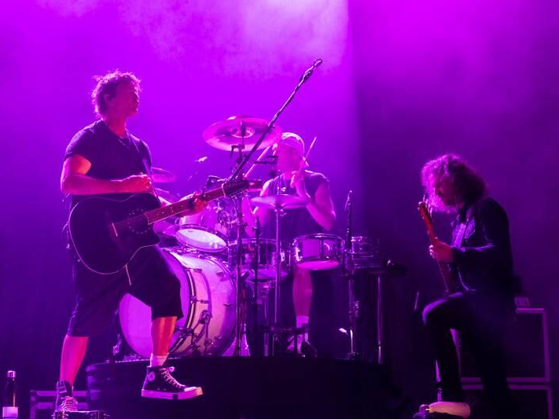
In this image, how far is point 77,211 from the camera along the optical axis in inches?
163

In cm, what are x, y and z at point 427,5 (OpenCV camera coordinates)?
(167, -230, 738)

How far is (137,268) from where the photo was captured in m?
4.16

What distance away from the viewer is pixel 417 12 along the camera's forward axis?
7421mm

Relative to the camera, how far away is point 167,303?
416 centimetres

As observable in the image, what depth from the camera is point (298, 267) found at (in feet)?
20.6

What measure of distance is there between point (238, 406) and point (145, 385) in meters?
0.70

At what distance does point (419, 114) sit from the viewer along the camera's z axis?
7472 mm

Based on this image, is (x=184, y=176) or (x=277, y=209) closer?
(x=277, y=209)

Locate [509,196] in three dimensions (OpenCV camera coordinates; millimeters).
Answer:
(2487, -136, 7053)

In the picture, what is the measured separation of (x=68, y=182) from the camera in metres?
4.09

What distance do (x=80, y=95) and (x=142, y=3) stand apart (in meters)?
1.26

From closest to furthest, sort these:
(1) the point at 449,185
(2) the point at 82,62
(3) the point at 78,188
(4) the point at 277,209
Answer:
(3) the point at 78,188 → (1) the point at 449,185 → (4) the point at 277,209 → (2) the point at 82,62

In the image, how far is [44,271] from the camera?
6.62 meters

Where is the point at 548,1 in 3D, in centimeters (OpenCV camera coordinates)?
(290, -225, 705)

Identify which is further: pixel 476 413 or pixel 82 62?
pixel 82 62

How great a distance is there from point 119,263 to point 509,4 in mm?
5318

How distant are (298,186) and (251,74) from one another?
1.96 m

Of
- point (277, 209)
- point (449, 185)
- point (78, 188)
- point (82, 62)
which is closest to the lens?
point (78, 188)

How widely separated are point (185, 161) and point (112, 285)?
3687mm

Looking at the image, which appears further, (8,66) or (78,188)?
(8,66)

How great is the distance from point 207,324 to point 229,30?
3657mm

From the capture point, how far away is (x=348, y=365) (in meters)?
4.79
